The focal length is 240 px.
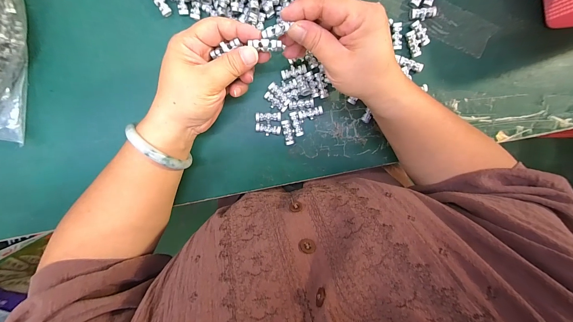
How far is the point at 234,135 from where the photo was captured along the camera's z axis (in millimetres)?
295

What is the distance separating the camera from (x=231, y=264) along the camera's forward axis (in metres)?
0.193

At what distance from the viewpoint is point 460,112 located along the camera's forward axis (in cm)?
31.5

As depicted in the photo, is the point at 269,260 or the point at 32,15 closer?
the point at 269,260

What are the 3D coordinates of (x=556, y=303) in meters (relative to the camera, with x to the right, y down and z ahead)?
(0.164, 0.087, 0.147)

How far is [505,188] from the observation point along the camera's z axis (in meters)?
0.238

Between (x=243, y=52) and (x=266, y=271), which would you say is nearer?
(x=266, y=271)

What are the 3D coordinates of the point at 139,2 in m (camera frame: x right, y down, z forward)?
(-0.162, -0.175, 0.267)

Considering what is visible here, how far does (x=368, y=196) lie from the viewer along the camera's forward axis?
23.4cm

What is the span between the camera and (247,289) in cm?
17.8

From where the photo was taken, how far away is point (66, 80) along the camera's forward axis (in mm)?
268

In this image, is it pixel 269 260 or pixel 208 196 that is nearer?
pixel 269 260

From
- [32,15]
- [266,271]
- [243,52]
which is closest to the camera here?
[266,271]

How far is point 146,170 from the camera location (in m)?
0.229

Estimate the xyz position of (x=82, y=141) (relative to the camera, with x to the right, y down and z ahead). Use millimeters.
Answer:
(-235, -23, 279)

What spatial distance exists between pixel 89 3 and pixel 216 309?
33.6 centimetres

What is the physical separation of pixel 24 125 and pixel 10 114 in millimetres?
15

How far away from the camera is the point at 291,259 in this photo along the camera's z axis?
0.197m

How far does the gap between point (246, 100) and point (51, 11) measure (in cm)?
22.4

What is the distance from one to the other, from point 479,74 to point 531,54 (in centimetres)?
7.0

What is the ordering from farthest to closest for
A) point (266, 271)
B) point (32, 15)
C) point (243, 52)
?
1. point (32, 15)
2. point (243, 52)
3. point (266, 271)

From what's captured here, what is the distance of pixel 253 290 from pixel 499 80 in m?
0.383

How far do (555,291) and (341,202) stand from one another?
14.5 cm
